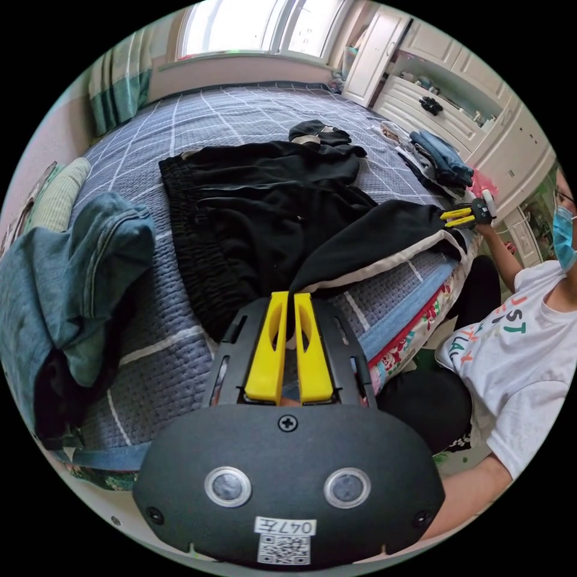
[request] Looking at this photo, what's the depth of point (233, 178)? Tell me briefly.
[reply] Depth: 268 mm.
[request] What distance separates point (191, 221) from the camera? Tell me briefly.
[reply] Somewhere near 209 mm.
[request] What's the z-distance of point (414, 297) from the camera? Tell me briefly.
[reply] Maybe 283 mm.
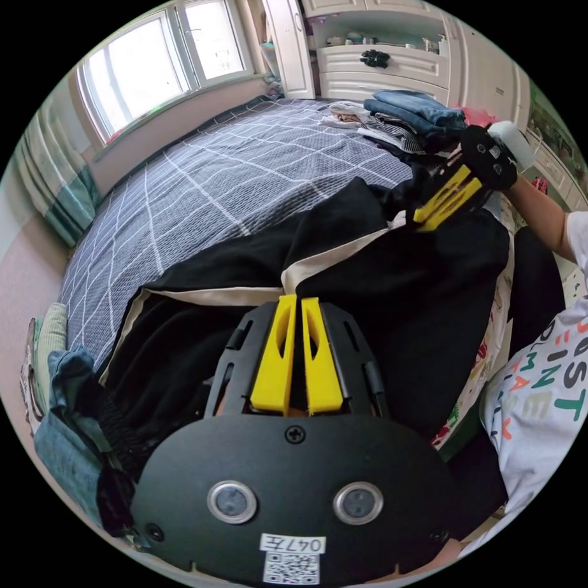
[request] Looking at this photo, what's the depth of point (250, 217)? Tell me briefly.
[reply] Depth: 369 mm.
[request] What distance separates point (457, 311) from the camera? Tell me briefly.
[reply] Somewhere near 209 mm.
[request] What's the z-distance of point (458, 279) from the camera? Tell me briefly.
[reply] Maybe 228 mm.
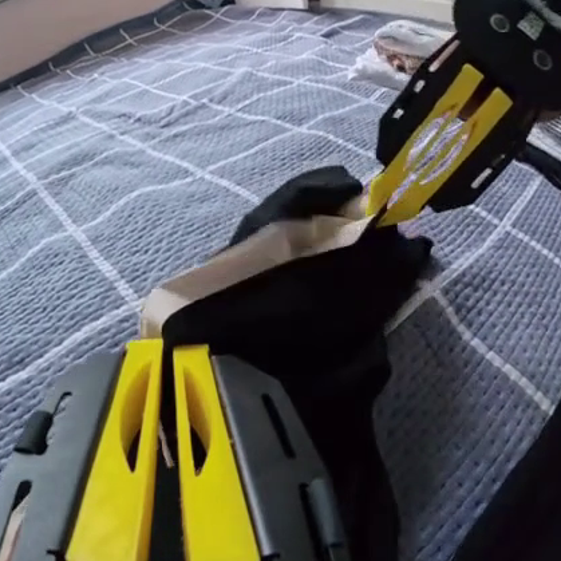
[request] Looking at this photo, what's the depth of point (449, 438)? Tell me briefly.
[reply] Depth: 247 mm.
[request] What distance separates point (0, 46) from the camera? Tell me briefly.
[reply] Somewhere near 1124 mm.
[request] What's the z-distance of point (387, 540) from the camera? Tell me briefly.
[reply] Maybe 176 mm.
